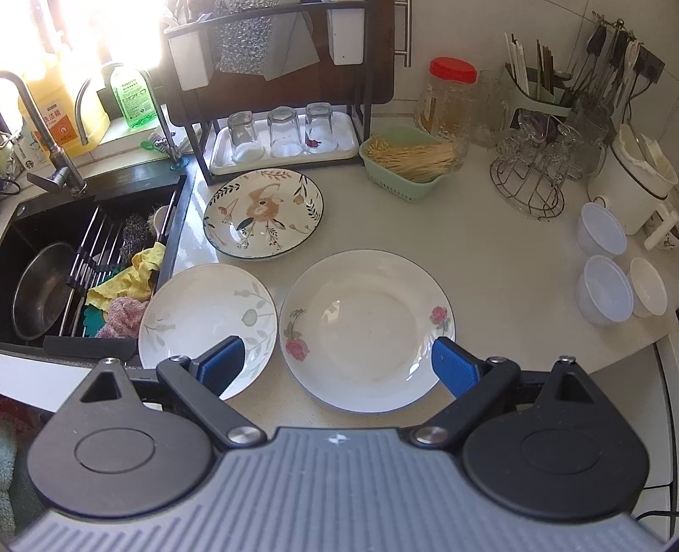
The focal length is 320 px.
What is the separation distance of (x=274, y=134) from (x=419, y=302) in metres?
0.386

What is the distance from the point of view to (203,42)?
1.068ft

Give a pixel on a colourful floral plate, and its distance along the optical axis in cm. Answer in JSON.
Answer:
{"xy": [263, 212], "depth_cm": 48.9}

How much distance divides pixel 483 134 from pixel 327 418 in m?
0.603

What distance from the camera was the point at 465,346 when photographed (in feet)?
1.232

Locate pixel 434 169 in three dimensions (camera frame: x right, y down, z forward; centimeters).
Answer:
(14.4, -14.7, 45.2)

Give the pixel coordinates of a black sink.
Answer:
[46, 254]

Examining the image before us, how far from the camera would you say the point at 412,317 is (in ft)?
1.282

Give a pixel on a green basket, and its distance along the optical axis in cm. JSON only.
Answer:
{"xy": [405, 163], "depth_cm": 47.7}

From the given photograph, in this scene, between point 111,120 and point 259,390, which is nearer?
point 259,390

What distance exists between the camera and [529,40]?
1.507 ft

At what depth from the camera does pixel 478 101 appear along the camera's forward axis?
1.765ft

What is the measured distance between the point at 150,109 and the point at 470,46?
725 mm

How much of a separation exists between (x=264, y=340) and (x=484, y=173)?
1.628 ft

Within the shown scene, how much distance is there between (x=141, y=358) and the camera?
1.067 ft

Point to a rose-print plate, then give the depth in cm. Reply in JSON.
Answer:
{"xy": [366, 329], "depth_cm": 38.6}

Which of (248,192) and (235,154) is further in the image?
(235,154)

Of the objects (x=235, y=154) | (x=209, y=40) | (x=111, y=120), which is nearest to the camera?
(x=209, y=40)

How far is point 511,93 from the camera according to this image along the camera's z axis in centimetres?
50.8

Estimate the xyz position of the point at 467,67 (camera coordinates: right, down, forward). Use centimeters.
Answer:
(24.5, -38.0, 48.3)

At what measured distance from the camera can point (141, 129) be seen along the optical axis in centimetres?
59.8

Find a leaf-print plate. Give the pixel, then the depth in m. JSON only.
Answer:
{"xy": [208, 316], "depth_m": 0.397}
